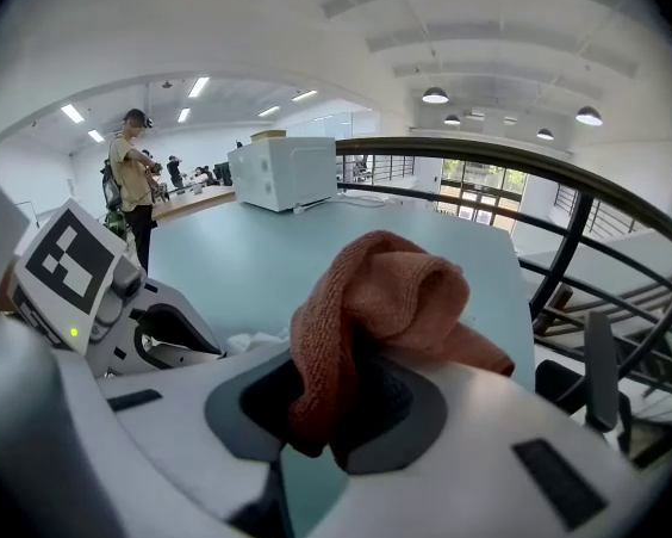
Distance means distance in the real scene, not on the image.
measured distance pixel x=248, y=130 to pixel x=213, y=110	124 centimeters
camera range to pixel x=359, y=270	9 centimeters
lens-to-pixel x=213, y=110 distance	336 centimeters
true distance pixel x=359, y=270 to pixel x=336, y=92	430 centimeters
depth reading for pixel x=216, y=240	46 centimeters
